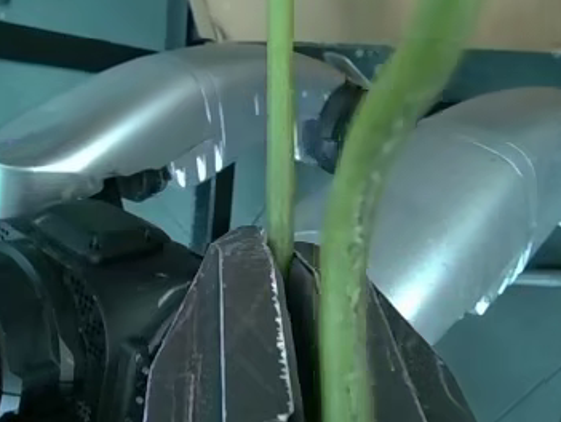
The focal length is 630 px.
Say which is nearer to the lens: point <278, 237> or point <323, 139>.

Point <278, 237>

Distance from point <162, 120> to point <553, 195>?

240 millimetres

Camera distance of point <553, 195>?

346 millimetres

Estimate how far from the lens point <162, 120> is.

415 millimetres

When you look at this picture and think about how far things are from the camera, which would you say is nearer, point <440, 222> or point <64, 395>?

Point <64, 395>

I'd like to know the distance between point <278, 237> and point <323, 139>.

521 millimetres

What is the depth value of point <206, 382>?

63 millimetres

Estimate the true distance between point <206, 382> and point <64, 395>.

198 millimetres

